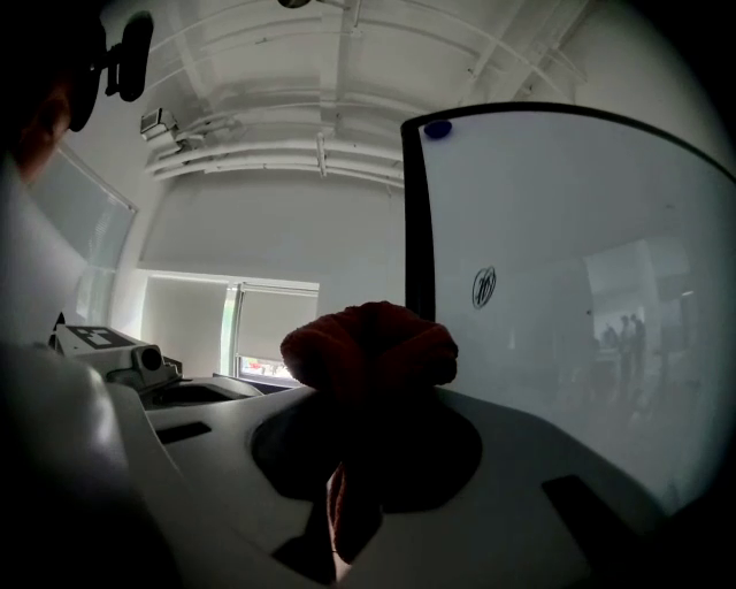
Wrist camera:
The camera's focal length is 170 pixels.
Operator: Depth order question: does the surface at column 228, row 366 come after the surface at column 459, row 307 going away from the camera? Answer in JSON.
Robot: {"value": true}
Operator: What distance separates the surface at column 224, row 339 from the camera in centimetres? Answer in JSON.
Robot: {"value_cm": 126}
Operator: How far from the camera would you say the surface at column 225, row 289 is in centimetres? Answer in JSON.
Robot: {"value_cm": 131}
Operator: What distance is the surface at column 450, row 154 from the camera at in centimetres? Answer in JSON.
Robot: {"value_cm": 13}
Operator: what's the real distance the surface at column 224, row 339 to the surface at column 368, row 288
I need it in centimetres. Answer in JSON.
Robot: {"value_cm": 137}
Operator: Estimate the distance that separates the surface at column 450, row 154 and the surface at column 327, row 147. I need it in centimetres. Answer in JSON.
Robot: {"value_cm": 144}
